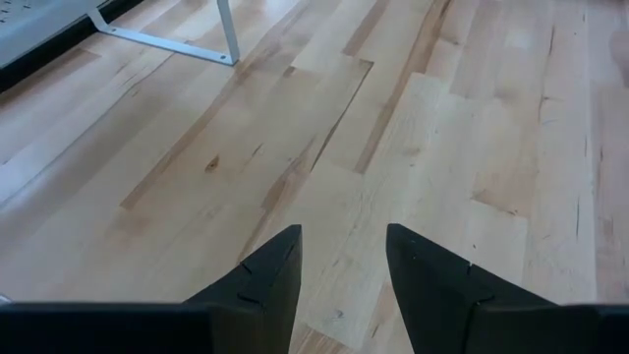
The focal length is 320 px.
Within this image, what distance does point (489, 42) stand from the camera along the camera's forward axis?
38.4 centimetres

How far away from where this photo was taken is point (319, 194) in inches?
10.41

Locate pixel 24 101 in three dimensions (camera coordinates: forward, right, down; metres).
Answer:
(0.343, -0.319, -0.085)

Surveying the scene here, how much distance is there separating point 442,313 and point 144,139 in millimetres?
314

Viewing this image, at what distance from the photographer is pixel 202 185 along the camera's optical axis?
10.74 inches

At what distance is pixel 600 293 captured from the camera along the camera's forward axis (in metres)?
0.212

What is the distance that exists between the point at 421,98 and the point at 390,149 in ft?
0.262

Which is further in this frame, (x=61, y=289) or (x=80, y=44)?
(x=80, y=44)

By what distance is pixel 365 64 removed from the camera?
0.365 m

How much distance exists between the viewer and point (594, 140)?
29.1 centimetres

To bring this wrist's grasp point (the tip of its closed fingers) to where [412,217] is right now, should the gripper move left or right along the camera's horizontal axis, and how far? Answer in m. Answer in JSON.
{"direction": "right", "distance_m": 0.064}

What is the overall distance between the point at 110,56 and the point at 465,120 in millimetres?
418

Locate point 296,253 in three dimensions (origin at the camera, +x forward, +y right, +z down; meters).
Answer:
(0.086, -0.006, 0.020)

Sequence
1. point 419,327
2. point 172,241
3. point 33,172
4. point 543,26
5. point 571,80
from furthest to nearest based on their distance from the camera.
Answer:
point 543,26 → point 571,80 → point 33,172 → point 172,241 → point 419,327

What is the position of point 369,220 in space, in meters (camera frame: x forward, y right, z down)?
(0.249, 0.041, 0.032)

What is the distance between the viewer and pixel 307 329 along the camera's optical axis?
0.205 meters

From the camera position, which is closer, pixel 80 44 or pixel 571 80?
pixel 571 80

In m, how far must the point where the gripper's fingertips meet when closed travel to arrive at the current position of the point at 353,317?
0.122

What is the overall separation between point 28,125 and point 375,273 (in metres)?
0.369

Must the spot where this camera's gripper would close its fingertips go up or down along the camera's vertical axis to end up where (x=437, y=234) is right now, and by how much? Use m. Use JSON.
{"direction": "down", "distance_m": 0.022}

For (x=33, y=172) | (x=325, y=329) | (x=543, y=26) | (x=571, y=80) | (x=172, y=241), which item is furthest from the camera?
(x=543, y=26)

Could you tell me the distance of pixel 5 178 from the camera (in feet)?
0.925

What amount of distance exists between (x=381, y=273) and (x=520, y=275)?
0.317ft

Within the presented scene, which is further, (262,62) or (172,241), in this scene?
(262,62)

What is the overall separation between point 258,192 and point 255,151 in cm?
4.5

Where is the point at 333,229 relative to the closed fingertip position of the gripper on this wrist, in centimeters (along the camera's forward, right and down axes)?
(13.6, 0.3, 1.9)

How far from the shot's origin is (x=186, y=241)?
24.3 centimetres
